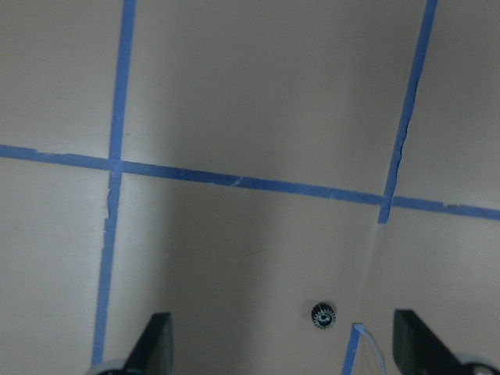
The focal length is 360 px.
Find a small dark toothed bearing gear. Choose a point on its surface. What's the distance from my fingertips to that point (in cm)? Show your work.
Where the fingertips would meet: pixel (280, 318), depth ≈ 16.0 cm
Small dark toothed bearing gear: pixel (323, 316), depth ≈ 34.7 cm
Ahead = object depth − fingertip depth = 34.7 − 16.0 = 18.7 cm
Right of the fingertips ≈ 5.6 cm
Down from the fingertips ≈ 6.4 cm
Distance = √(ahead² + right² + down²) = √(18.7² + 5.6² + 6.4²) = 20.5 cm
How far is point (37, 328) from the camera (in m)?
0.328
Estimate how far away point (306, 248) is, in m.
0.335
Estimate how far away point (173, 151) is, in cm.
30.8
